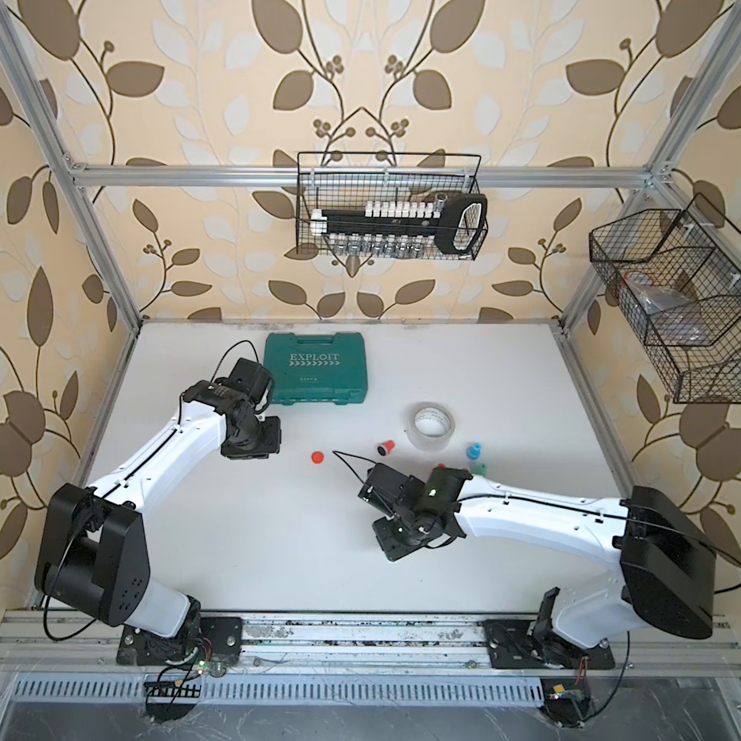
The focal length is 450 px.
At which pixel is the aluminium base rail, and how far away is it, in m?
(500, 656), 0.742 m
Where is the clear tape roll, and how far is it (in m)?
(431, 427), 1.016 m
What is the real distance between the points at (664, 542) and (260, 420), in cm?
56.7
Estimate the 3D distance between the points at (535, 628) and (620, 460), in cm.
52.0
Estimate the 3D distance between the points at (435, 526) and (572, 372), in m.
0.77
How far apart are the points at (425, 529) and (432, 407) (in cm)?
45.6
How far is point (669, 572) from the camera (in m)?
0.43
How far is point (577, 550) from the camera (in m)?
0.48
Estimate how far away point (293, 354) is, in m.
1.09
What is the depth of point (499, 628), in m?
0.76
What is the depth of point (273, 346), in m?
1.12
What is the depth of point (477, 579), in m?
0.82
